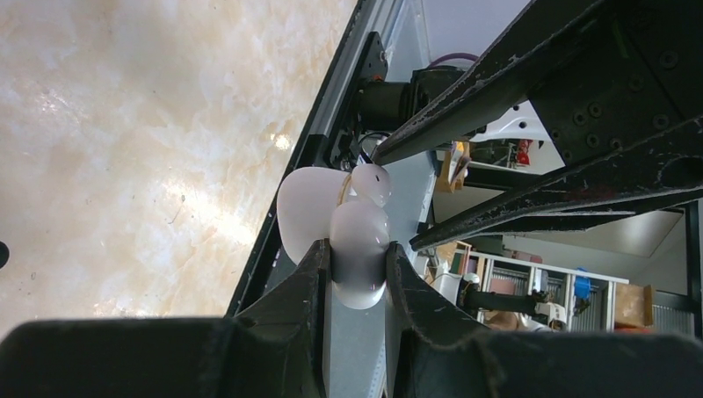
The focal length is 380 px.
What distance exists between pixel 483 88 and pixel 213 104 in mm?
204

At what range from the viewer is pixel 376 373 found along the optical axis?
74.2cm

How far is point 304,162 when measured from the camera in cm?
40.1

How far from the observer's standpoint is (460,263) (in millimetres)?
3418

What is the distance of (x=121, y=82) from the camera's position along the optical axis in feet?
0.67

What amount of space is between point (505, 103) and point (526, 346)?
121 millimetres

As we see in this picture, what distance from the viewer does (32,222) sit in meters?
0.17

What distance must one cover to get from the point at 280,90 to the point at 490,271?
379.2cm

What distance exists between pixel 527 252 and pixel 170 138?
4.78 metres

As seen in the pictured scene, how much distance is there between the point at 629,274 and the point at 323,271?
503.6 cm

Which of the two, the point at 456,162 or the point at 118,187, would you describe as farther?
the point at 456,162

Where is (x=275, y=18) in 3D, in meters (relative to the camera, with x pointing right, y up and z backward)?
(-0.063, 0.150, -0.317)

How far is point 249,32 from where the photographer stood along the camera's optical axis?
0.29m

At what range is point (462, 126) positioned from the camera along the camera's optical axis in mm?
140

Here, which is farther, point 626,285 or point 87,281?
point 626,285

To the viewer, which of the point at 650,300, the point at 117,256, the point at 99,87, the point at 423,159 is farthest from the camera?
the point at 650,300

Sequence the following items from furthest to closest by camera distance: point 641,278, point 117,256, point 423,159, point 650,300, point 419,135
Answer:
point 641,278 > point 650,300 > point 423,159 > point 117,256 > point 419,135

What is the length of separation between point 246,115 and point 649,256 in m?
5.05

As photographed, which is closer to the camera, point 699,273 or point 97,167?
point 97,167

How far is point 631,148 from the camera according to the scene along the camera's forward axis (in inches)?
4.01

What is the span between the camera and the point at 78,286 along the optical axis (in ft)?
0.65

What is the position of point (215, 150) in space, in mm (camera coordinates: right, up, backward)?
(-98, 35, -275)

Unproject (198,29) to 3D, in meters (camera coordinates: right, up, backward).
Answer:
(-0.099, 0.109, -0.246)
